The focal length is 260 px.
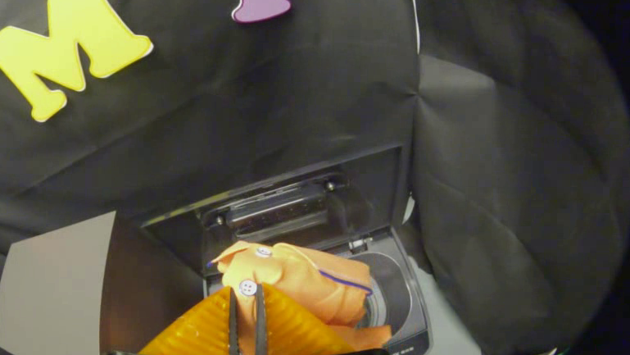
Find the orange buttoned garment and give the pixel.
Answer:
[296, 279]

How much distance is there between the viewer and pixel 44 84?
27.9 centimetres

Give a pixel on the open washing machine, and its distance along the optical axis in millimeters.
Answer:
[401,312], 375 millimeters

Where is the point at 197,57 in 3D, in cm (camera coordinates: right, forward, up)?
(-22.6, 45.6, 29.1)

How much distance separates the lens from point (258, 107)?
63.6 cm

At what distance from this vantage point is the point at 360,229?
42.0cm

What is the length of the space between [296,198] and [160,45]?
42.2 cm

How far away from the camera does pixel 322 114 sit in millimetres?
737

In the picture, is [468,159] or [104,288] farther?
[468,159]

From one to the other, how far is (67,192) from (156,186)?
29.2 centimetres

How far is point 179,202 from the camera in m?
0.763

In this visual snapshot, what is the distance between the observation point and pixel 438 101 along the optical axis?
1.906 ft

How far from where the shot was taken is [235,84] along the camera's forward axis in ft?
1.820

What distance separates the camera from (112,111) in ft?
1.417

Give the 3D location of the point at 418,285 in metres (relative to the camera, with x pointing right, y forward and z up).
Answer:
(0.186, 0.385, -0.200)

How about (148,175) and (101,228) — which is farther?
(148,175)

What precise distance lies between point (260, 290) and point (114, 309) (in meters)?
0.242

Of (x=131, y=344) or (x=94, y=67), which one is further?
(x=94, y=67)

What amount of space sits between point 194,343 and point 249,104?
0.622m
